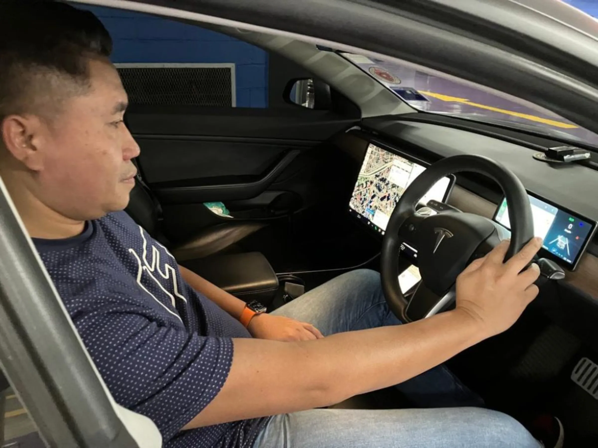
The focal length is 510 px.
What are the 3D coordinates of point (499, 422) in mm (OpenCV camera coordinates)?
(409, 405, 1040)

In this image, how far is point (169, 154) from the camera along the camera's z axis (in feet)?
6.90

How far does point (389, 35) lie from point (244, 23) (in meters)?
0.15

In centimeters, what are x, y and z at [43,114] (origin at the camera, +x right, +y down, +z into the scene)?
(-35, -15, 69)

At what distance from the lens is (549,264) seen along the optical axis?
99cm

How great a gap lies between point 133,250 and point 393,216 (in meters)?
0.60

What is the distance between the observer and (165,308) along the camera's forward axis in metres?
0.90

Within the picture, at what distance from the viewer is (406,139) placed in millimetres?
1803

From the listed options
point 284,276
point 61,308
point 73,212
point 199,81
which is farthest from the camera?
point 199,81

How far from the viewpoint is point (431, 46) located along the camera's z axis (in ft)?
1.73

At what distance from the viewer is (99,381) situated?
0.49m

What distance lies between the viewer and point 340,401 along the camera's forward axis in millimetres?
873

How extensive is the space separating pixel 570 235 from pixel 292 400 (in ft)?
2.37

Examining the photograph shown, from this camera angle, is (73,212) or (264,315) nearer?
(73,212)

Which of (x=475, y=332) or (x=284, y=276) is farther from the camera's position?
(x=284, y=276)

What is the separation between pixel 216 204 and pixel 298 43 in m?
0.74

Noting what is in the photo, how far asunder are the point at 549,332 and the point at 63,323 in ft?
4.49

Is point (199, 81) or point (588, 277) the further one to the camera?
point (199, 81)

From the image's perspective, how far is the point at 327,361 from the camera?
0.81 m

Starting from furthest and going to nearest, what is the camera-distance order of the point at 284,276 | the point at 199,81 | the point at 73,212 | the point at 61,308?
the point at 199,81, the point at 284,276, the point at 73,212, the point at 61,308

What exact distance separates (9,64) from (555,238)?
1.10 meters

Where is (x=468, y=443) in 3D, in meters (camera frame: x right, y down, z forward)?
(0.33, 0.43, 0.99)

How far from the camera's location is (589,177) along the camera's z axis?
1.34 meters
